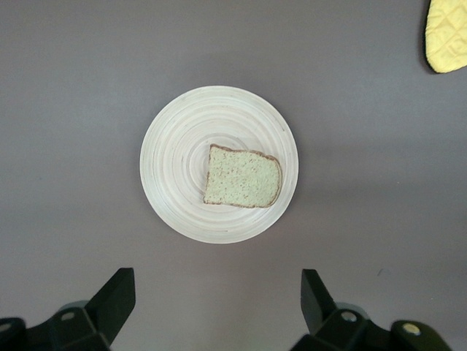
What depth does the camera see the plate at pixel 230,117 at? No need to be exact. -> Its depth is about 0.54 m.
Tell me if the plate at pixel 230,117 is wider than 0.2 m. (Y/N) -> Y
